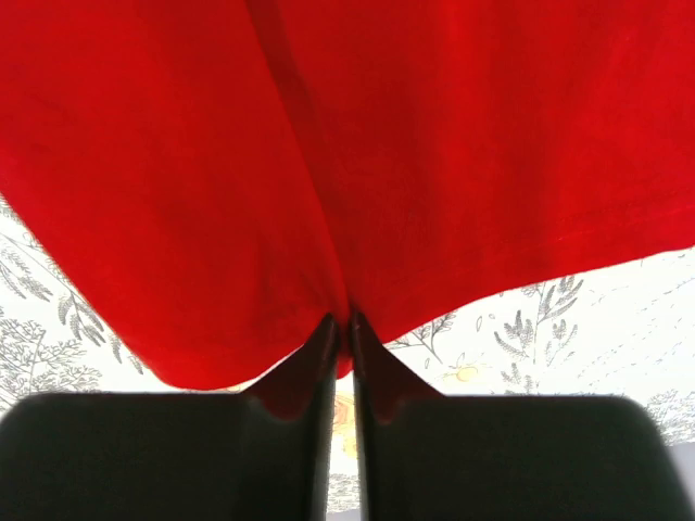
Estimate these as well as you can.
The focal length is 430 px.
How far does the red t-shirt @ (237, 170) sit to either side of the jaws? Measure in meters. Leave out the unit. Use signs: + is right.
-0.031
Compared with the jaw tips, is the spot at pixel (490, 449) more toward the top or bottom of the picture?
bottom
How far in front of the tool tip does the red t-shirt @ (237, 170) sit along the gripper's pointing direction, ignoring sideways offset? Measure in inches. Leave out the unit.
0.8
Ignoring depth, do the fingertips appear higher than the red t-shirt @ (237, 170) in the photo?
no
